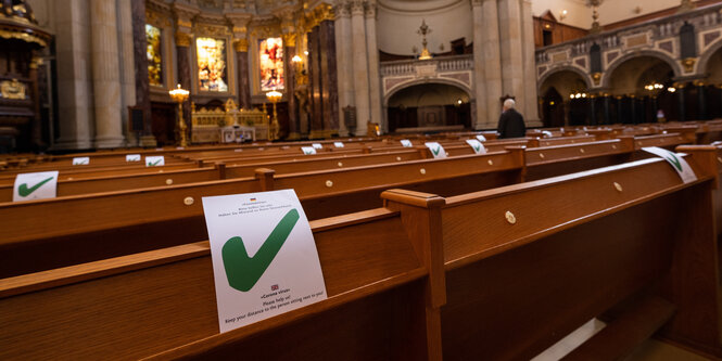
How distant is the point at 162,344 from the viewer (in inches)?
30.9

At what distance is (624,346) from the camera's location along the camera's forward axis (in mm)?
1900

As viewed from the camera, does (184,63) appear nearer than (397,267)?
No

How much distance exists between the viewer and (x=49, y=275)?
29.8 inches

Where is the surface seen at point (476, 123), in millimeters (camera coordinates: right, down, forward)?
(5002, -2501, 17516)

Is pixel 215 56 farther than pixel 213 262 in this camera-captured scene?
Yes

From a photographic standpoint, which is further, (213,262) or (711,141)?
(711,141)

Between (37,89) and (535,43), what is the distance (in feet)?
63.4

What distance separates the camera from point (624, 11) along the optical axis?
21.6m

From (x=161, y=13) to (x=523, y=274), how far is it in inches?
868

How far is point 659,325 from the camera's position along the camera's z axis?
205cm

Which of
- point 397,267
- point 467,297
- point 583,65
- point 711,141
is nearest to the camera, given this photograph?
point 397,267

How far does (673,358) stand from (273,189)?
2.28m

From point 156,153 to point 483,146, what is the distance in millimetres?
6248

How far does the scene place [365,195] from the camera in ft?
9.39

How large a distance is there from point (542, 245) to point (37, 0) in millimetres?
12999

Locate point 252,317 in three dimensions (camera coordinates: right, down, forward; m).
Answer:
(-0.24, 0.30, 0.87)

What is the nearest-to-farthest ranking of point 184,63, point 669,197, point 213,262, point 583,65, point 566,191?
point 213,262, point 566,191, point 669,197, point 583,65, point 184,63

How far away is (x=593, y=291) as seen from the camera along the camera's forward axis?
184 cm

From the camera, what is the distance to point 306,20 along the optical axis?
18.8 metres

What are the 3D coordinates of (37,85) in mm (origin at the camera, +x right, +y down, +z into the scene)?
(-7602, -2245, 9469)

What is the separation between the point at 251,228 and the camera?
972 mm

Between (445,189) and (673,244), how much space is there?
1526mm
